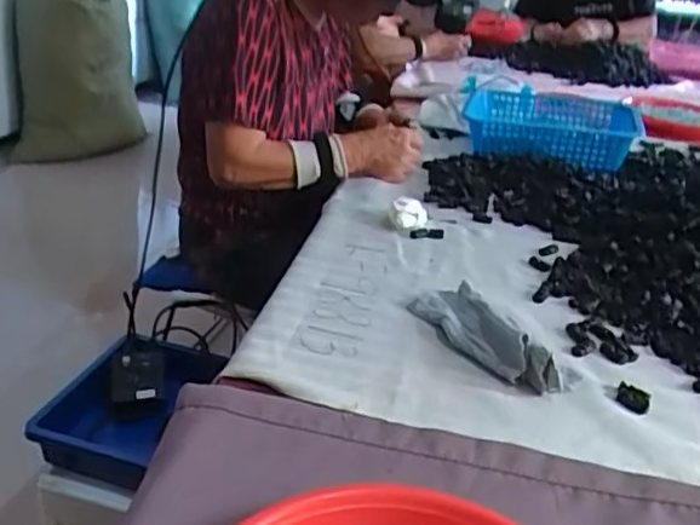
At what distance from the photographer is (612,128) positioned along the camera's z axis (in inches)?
47.45

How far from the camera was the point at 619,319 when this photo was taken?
725 millimetres

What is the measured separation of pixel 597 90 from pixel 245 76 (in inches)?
48.57

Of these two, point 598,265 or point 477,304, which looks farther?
point 598,265

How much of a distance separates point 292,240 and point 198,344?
22.8 centimetres

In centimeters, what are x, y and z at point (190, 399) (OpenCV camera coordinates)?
(-12.8, 11.1, 55.5)

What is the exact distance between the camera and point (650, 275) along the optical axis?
77.7 centimetres

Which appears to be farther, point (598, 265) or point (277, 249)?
point (277, 249)

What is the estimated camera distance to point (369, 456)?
0.525 meters

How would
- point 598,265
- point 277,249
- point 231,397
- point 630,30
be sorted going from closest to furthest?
point 231,397
point 598,265
point 277,249
point 630,30

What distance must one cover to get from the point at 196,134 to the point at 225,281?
0.249 m

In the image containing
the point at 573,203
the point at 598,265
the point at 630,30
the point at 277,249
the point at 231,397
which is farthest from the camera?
the point at 630,30

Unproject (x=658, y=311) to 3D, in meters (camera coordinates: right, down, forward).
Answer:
(0.326, 0.052, 0.729)

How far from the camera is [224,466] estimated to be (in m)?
0.500

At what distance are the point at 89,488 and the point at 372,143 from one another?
61.6 centimetres

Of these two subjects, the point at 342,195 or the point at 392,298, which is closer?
the point at 392,298

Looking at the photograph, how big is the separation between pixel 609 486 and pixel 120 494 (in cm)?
62.7

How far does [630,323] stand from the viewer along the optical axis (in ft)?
2.365

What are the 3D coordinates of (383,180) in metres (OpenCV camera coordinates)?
(0.053, -0.130, 1.095)

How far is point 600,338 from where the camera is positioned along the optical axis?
698 mm

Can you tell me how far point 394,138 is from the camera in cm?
105.3

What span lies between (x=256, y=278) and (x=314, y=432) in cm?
62.8

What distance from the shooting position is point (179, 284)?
47.32 inches
